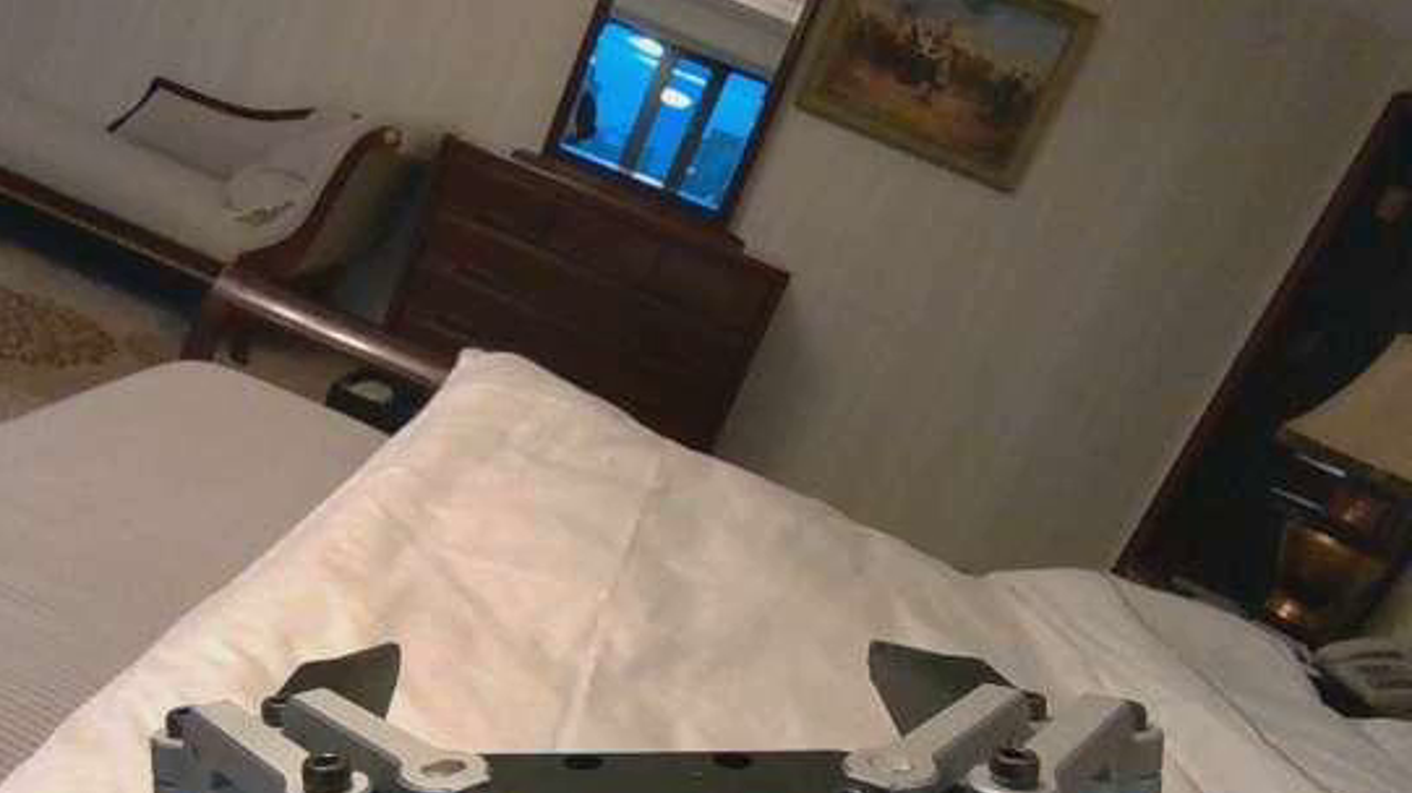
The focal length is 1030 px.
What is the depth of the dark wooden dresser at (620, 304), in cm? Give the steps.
Physical size: about 110.7 cm
Edge pixels: (424, 230), (753, 354)
Size in pixels = sqrt((753 - 424)^2 + (354 - 230)^2) = 352 px
Distance from the camera = focal length * physical size / size in pixels = 1030 * 110.7 / 352 = 323.9 cm
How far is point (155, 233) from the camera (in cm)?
312.1
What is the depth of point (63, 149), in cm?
312.1
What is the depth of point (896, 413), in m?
3.719
